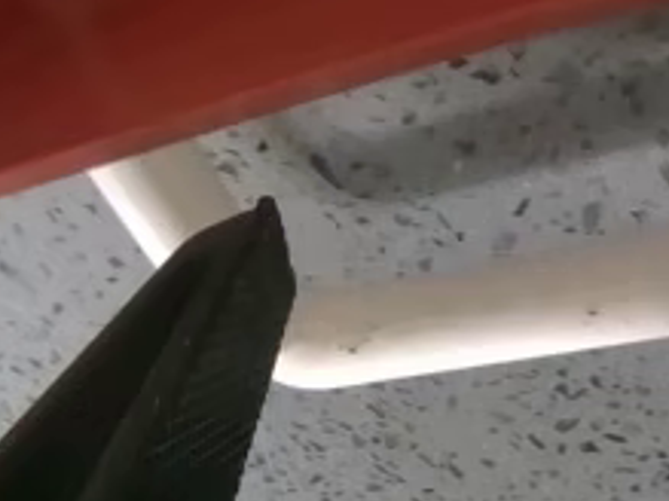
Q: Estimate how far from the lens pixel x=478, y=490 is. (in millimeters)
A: 204 mm
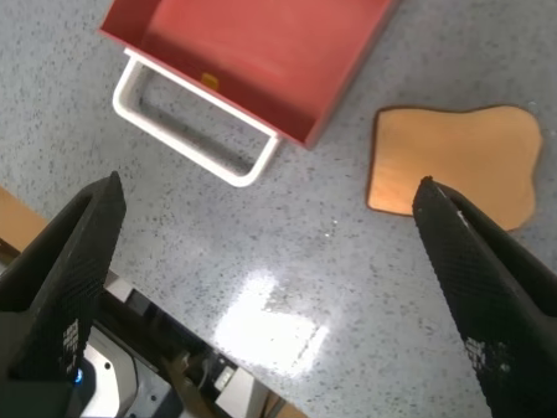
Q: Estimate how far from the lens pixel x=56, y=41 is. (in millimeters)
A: 389 mm
